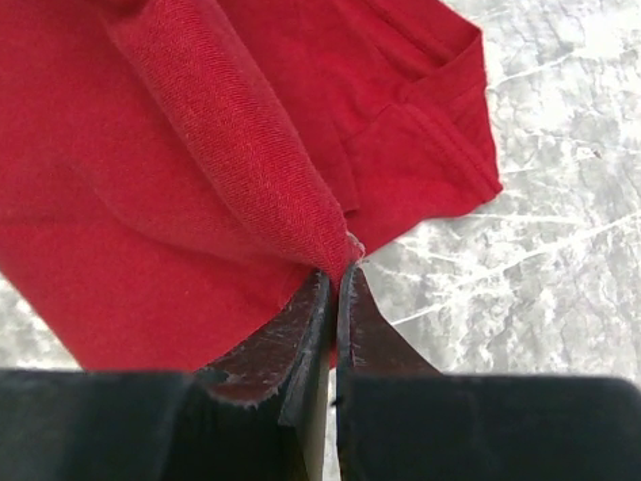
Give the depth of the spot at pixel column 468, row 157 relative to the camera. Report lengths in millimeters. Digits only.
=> 266
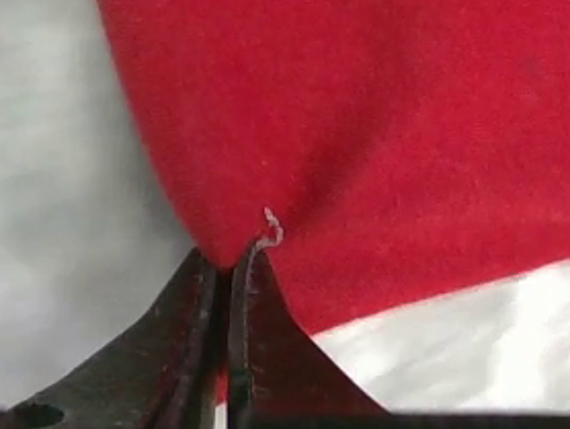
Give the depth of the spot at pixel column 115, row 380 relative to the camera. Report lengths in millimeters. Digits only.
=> 86
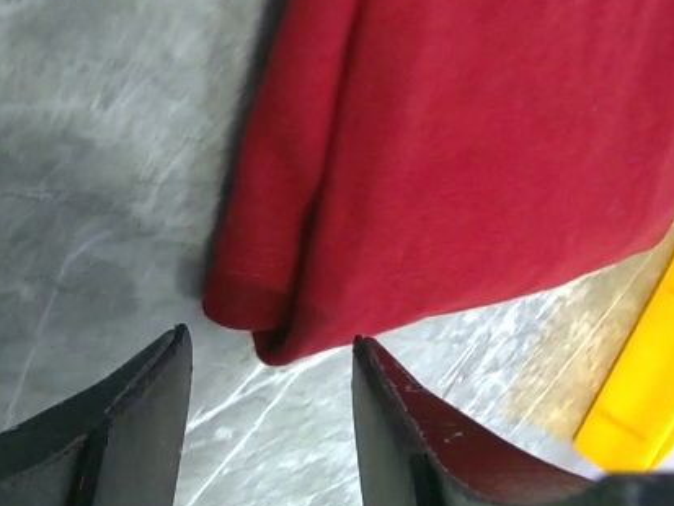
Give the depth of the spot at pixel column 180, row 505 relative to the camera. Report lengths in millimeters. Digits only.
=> 198
